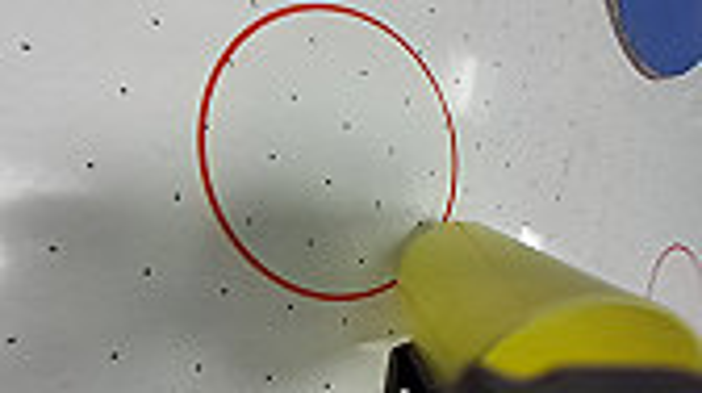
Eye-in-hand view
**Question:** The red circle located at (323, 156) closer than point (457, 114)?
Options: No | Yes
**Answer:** Yes

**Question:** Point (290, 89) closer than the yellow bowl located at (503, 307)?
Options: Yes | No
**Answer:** No

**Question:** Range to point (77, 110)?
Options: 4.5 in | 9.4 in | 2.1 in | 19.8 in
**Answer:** 4.5 in

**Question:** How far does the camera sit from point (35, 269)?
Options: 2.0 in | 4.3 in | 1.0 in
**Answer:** 4.3 in

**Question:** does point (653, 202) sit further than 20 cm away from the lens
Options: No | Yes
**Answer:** Yes

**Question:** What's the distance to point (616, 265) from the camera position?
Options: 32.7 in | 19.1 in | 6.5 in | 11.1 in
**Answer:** 11.1 in

